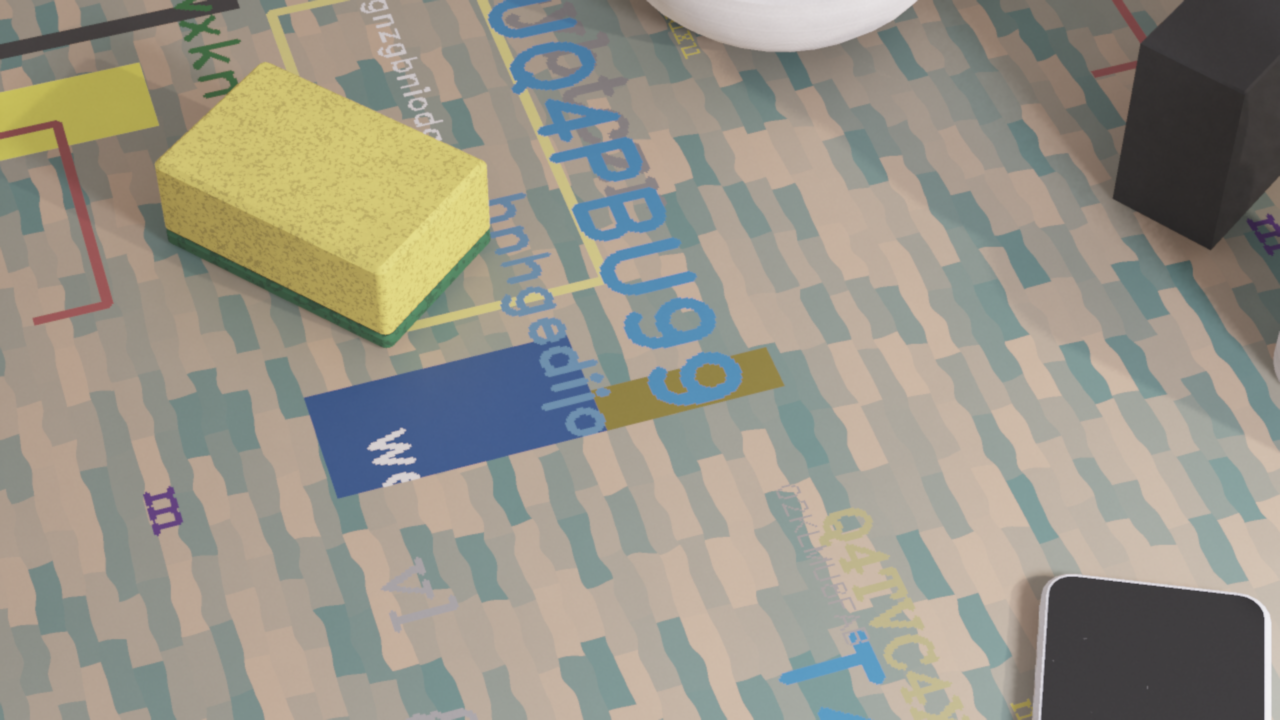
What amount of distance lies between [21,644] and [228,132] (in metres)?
0.20

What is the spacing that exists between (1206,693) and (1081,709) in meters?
0.04

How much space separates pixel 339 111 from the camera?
38.32 inches

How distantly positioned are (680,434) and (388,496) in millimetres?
97

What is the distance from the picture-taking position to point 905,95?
3.397ft

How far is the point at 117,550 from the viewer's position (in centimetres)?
89.7

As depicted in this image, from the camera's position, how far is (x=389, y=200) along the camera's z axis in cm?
94.5

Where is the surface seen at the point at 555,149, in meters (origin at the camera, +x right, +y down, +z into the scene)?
(-0.030, -0.075, 1.017)

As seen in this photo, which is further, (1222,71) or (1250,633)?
(1222,71)

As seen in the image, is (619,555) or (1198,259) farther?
(1198,259)

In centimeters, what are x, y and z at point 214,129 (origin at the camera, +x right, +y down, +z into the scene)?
(-14.4, -7.8, 96.7)

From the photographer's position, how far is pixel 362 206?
37.14 inches

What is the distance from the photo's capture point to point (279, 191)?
3.110 feet

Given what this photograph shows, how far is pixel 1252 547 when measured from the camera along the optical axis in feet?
2.95

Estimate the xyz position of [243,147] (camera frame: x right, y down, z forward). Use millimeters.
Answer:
(-134, -72, 962)

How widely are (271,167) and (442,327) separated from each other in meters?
0.08

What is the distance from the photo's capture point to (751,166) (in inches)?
39.81

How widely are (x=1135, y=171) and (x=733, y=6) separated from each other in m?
0.15

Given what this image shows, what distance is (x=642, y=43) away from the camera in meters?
1.05

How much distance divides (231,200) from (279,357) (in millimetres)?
55
